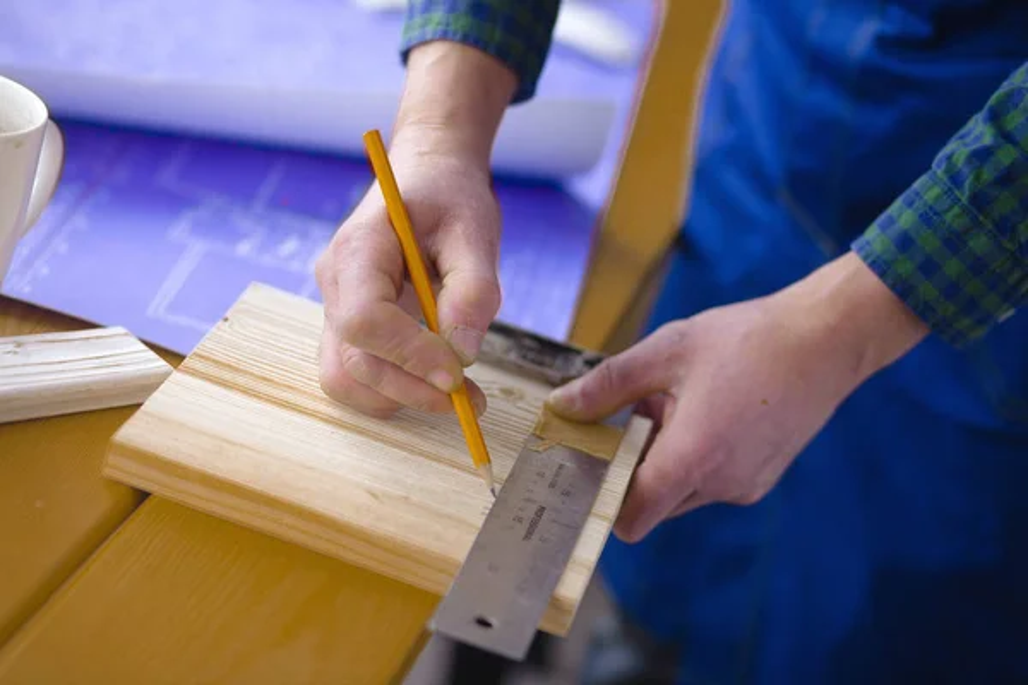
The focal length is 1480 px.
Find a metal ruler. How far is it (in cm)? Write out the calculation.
Pixel: (523, 516)
Edges: (496, 653), (564, 345)
Apparent span = √((564 - 496)² + (653 - 345)²) = 315 px
True span ≈ 13.0 cm
Distance from the camera = focal length · true span / apparent span = 1480 · 13.0 / 315 = 61.1 cm
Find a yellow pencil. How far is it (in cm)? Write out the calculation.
Pixel: (425, 295)
Edges: (370, 131), (494, 494)
Apparent span = √((494 - 370)² + (494 - 131)²) = 384 px
True span ≈ 16.7 cm
Distance from the camera = focal length · true span / apparent span = 1480 · 16.7 / 384 = 64.4 cm
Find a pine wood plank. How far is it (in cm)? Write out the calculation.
Pixel: (336, 456)
Edges: (146, 405), (609, 533)
Apparent span = √((609 - 146)² + (533 - 405)²) = 480 px
True span ≈ 20.1 cm
Distance from the camera = focal length · true span / apparent span = 1480 · 20.1 / 480 = 62.0 cm
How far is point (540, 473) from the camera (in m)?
0.648
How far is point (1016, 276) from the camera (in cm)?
69.2
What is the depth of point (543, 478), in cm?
64.5
